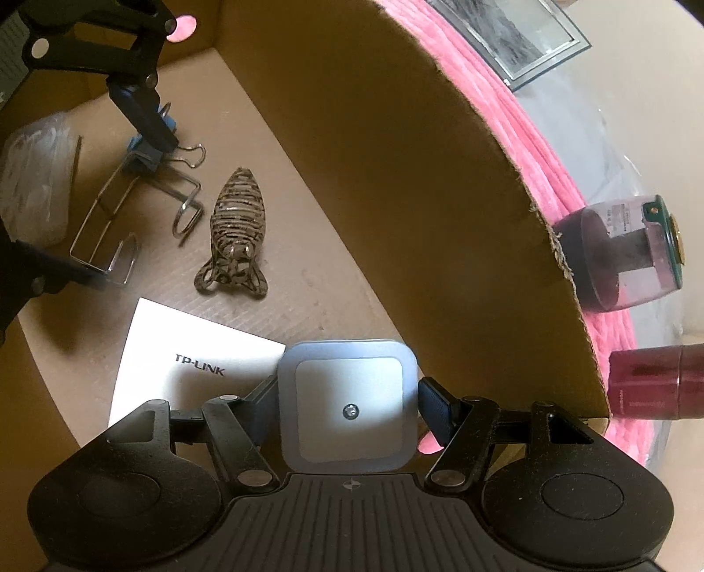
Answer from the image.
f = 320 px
Can you tell me whether the surface at (565, 539) or the surface at (248, 35) is closer to the camera? the surface at (565, 539)
Does the surface at (523, 90) or the surface at (511, 162) sit farther from the camera? the surface at (523, 90)
Distance of the surface at (273, 353) from the lens? 17.3 cm
At what distance from the camera does the surface at (507, 202) appear? 9.5 cm
